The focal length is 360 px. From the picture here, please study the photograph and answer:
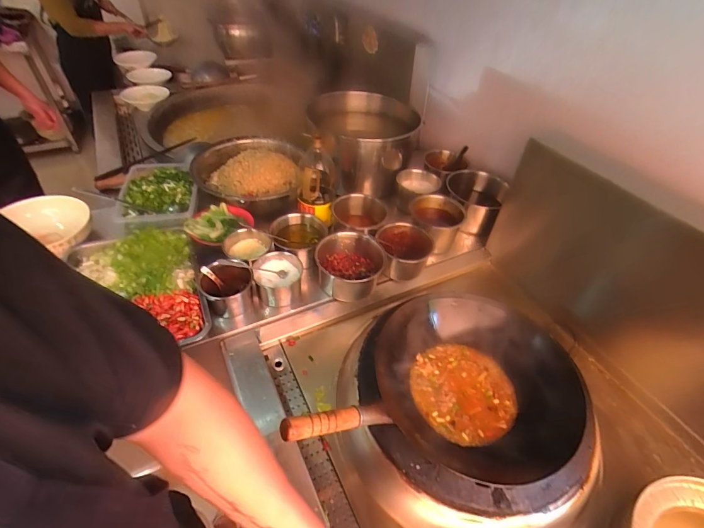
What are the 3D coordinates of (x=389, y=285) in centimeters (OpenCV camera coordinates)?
(10.1, 5.9, 96.0)

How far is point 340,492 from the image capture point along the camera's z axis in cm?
63.9

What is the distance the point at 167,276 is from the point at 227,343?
20.9 cm

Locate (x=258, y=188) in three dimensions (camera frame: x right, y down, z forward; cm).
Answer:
(-28.6, -23.1, 108.8)

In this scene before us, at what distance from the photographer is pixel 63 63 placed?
79.42 inches

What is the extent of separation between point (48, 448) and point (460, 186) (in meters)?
1.16

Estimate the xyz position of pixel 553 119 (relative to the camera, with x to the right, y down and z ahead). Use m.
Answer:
(0.656, -0.472, 1.168)

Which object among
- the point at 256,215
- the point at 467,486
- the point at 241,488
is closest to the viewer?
the point at 241,488

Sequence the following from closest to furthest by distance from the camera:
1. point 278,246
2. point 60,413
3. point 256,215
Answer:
point 60,413 → point 278,246 → point 256,215

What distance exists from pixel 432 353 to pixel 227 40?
2012 millimetres

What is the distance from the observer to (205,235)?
94.8 cm

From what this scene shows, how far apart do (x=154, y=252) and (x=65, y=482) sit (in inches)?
30.46

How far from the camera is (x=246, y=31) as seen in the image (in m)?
1.98

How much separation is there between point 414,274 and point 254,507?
659 mm

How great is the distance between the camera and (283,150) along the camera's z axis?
122.8 centimetres

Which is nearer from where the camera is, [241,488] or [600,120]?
[241,488]

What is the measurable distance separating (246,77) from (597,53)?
60.54 inches

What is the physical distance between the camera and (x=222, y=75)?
1888 mm

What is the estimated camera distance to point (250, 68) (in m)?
1.76

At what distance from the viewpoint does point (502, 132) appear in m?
1.29

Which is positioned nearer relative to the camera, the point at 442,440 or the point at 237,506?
the point at 237,506

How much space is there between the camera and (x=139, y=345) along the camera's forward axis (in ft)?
0.95

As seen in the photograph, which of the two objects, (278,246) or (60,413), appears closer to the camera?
(60,413)
